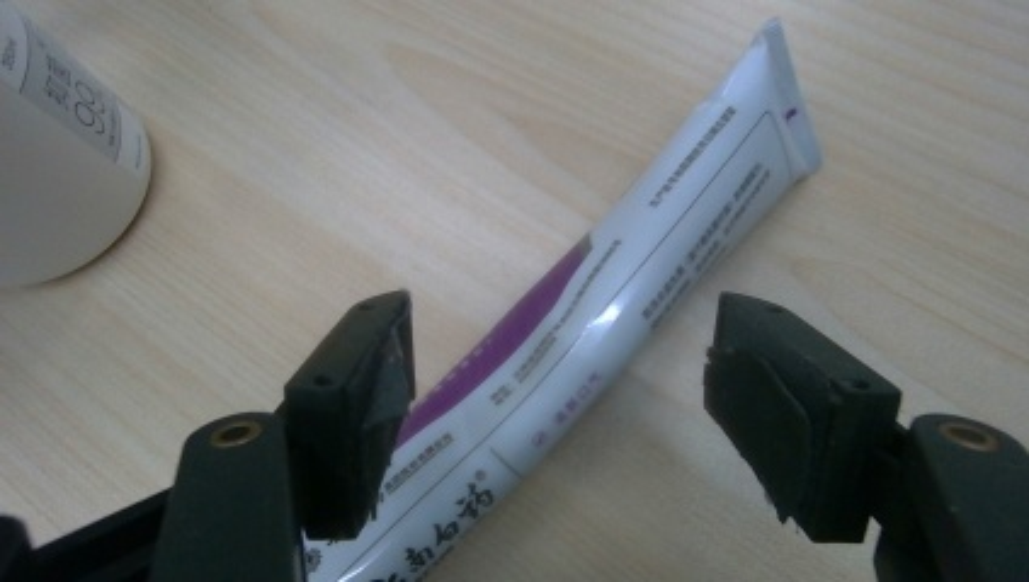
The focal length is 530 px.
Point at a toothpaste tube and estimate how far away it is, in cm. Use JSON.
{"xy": [491, 418], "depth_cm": 12.5}
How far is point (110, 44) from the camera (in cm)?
18.9
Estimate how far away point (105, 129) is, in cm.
15.3
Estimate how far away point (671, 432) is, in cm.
13.7
